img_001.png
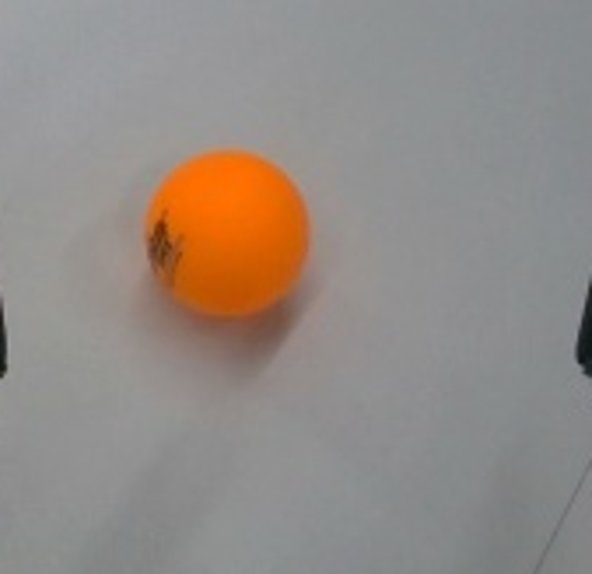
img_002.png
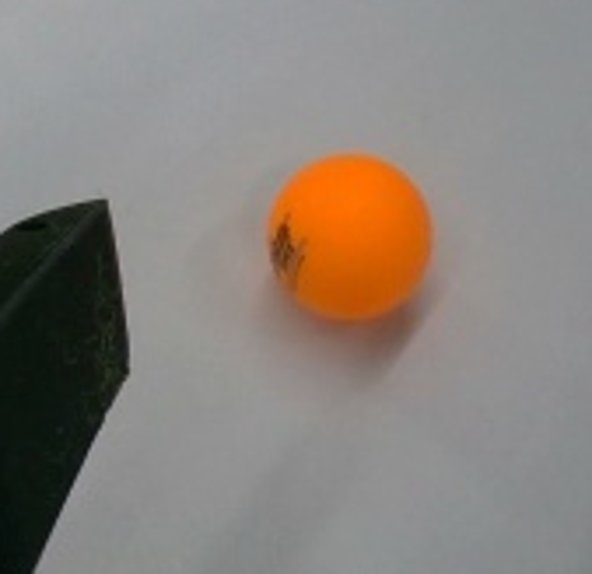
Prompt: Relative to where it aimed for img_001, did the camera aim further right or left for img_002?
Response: left

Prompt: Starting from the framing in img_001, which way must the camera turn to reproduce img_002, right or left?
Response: left

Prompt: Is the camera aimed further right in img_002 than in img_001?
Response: no

